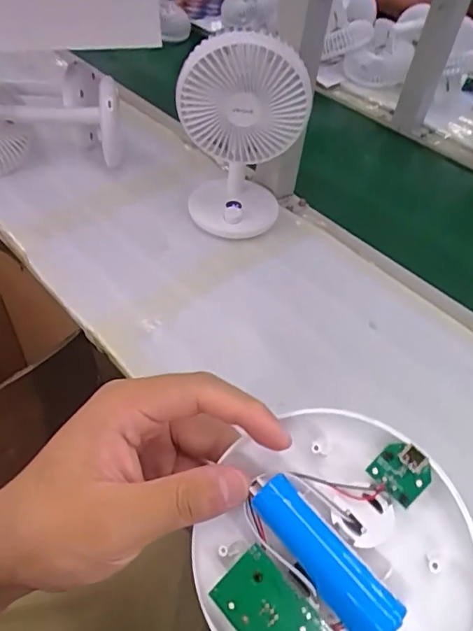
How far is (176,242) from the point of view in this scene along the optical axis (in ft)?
1.91

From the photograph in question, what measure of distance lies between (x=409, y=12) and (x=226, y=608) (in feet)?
3.39

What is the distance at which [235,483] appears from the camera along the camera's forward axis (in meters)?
0.21

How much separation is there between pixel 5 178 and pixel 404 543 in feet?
2.15

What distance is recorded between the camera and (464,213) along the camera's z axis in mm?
865

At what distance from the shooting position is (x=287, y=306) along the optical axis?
20.42 inches

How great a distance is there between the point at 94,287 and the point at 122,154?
0.654 ft

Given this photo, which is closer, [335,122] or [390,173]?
[390,173]

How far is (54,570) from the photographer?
0.19 meters

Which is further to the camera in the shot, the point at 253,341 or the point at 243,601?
the point at 253,341

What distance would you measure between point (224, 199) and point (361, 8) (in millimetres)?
575

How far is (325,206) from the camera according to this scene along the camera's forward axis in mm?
816

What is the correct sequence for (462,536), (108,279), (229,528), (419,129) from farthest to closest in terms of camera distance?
1. (419,129)
2. (108,279)
3. (229,528)
4. (462,536)

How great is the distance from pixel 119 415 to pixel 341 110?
2.830 feet

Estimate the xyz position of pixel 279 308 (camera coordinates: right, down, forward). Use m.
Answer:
(0.045, -0.007, 0.520)

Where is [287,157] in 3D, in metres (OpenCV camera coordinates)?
(0.060, -0.185, 0.585)

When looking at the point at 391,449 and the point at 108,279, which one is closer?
the point at 391,449

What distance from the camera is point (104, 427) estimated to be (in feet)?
0.68

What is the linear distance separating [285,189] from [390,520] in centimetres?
52.0

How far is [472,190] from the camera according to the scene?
85.3 centimetres

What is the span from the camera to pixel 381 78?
92.3 centimetres

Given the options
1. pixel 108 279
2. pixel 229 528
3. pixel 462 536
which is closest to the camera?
pixel 462 536

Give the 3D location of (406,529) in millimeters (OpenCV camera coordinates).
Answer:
(65, 82, 192)
